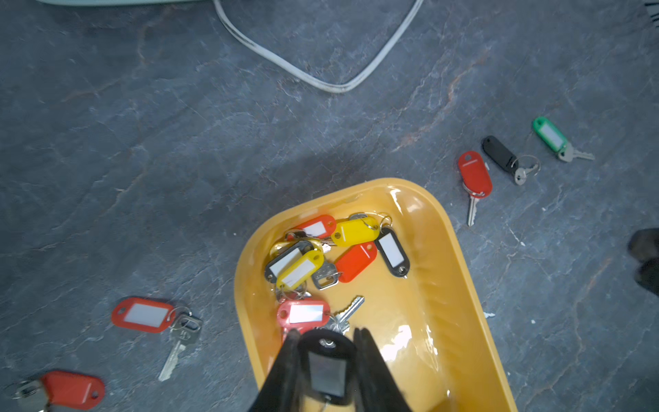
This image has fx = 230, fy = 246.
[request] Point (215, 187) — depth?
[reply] 0.218 metres
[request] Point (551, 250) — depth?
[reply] 0.261 metres
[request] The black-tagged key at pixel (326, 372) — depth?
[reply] 0.085 metres
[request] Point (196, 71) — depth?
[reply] 0.226 metres
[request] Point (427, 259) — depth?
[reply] 0.211 metres
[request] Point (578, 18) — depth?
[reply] 0.305 metres
